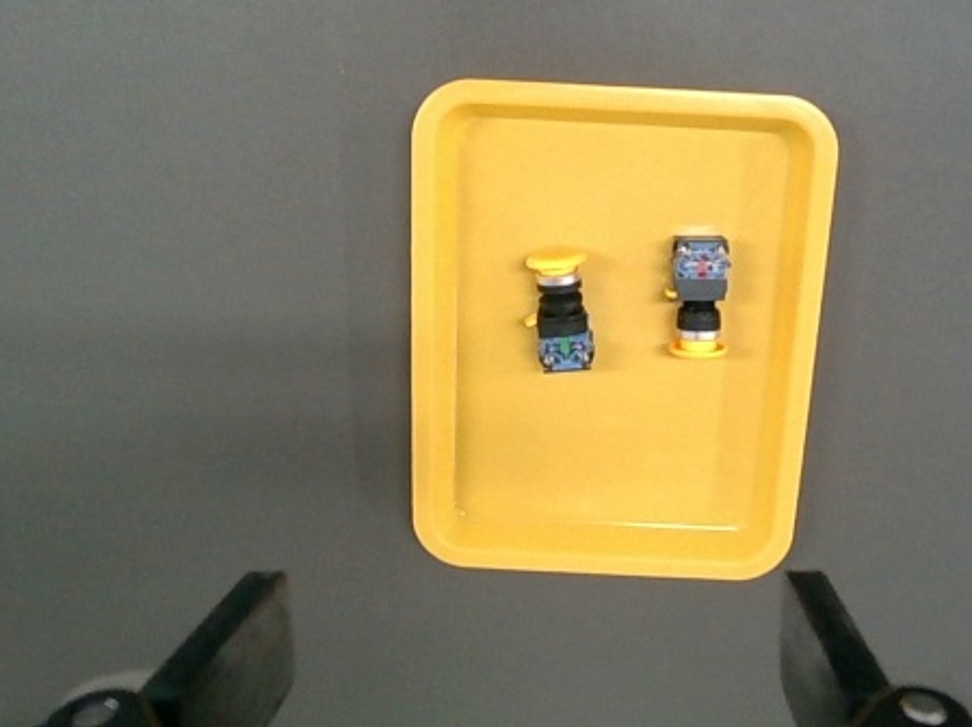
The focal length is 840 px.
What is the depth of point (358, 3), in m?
0.528
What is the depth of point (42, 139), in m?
0.555
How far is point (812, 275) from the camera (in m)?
0.536
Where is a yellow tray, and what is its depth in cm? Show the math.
Pixel: (648, 464)
Edge pixels: (603, 571), (628, 89)
Size in pixels = √((628 - 603)² + (571 - 89)²) = 483 px
Physical size ≈ 33.1 cm
Depth = focal length × physical size / size in pixels = 840 × 33.1 / 483 = 57.6 cm
